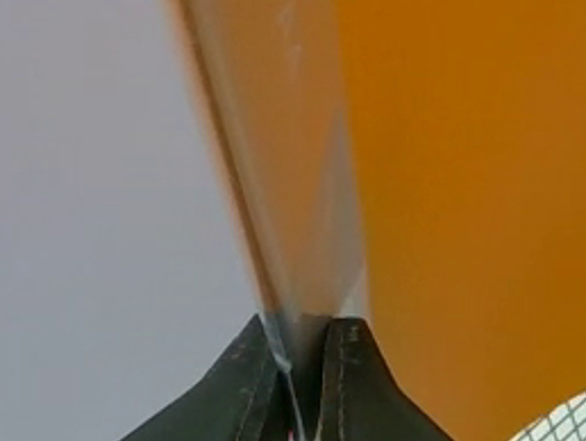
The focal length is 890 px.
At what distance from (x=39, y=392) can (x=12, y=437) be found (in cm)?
3.4

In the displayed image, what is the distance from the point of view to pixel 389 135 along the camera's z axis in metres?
0.193

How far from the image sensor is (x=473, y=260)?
8.90 inches

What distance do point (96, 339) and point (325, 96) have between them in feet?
0.996

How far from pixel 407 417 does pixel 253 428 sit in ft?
0.056

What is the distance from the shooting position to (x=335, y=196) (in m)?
0.149

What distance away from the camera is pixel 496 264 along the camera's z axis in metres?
0.231

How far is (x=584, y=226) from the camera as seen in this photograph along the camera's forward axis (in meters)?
0.235

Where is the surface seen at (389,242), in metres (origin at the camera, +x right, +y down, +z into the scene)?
(0.023, 0.005, 0.210)

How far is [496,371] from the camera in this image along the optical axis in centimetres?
25.6

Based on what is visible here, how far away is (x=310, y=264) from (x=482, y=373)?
0.136 metres

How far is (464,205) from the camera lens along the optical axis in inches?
8.46

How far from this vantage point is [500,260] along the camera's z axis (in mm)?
230

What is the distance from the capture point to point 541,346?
0.851 feet

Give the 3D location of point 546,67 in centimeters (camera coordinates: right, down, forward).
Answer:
(5.8, -3.5, 20.2)

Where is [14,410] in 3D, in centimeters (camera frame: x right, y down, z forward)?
(-13.4, 9.2, 43.5)
